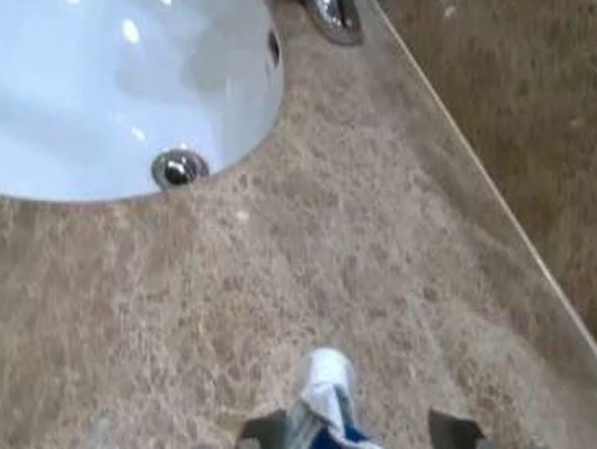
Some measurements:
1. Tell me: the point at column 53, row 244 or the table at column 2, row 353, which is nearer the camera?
The table at column 2, row 353.
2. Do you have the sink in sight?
Yes.
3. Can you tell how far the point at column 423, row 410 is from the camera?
Around 265 mm.
